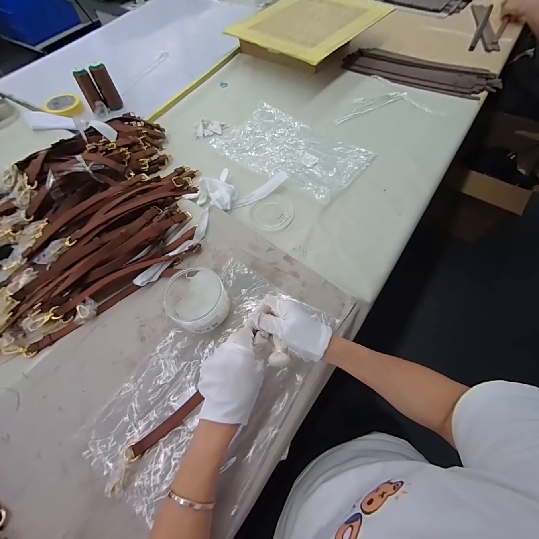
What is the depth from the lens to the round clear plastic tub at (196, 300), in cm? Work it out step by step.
Edges: (163, 300), (229, 300)
Actual size parallel to the image plane ~ 11.5 cm
Size in the image = 229 - 163 = 66 px
Focal length ~ 260 px
Distance = focal length * actual size / size in the image = 260 * 11.5 / 66 = 45.3 cm
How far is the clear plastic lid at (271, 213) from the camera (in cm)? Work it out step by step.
Edges: (249, 213), (293, 213)
Actual size parallel to the image plane ~ 10.0 cm
Size in the image = 293 - 249 = 44 px
Distance = focal length * actual size / size in the image = 260 * 10.0 / 44 = 59.1 cm
